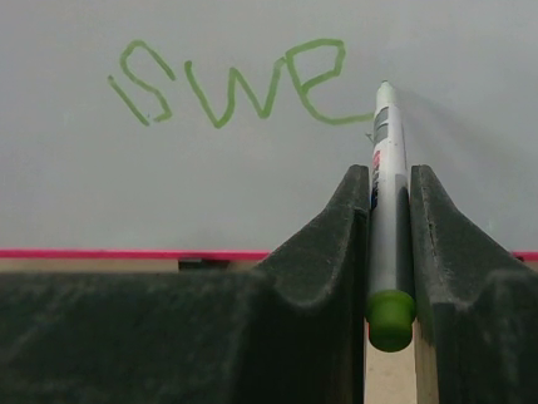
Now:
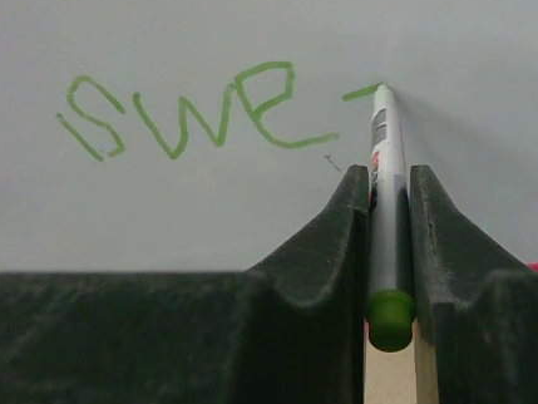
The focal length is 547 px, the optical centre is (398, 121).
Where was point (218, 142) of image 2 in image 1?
[263, 114]
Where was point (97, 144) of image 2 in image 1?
[144, 109]
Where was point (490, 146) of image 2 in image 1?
[527, 134]
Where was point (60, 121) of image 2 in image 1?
[111, 84]
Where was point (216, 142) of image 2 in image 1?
[261, 114]
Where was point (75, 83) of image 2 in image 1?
[130, 47]
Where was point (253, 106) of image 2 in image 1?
[302, 81]
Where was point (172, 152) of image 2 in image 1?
[217, 121]
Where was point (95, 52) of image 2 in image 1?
[153, 18]
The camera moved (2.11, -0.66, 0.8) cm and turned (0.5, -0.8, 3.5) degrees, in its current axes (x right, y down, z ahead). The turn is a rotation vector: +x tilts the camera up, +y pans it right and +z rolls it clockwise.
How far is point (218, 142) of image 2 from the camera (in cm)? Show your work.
Same point in image 1: (263, 114)
Lens distortion: small
Corrected for the turn = (263, 114) rotated by (-0.5, 0.8, -3.5) degrees = (271, 127)
Parallax in x = 271 - 218 = 53 px
Pixels from centre = 271 - 398 = -127 px
Depth = (focal length × move right - pixels from centre × move ahead) / parallax = (547 × 2.11 - (-127) × 0.8) / 53 = (1154.17 - (-101.6)) / 53 = 1255.77 / 53 = 23.7 cm
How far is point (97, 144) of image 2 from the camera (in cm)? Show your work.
Same point in image 1: (144, 109)
Lens distortion: small
Corrected for the turn = (144, 109) rotated by (-0.5, 0.8, -3.5) degrees = (153, 129)
Parallax in x = 153 - 97 = 56 px
Pixels from centre = 153 - 398 = -245 px
Depth = (focal length × move right - pixels from centre × move ahead) / parallax = (547 × 2.11 - (-245) × 0.8) / 56 = (1154.17 - (-196)) / 56 = 1350.17 / 56 = 24.1 cm
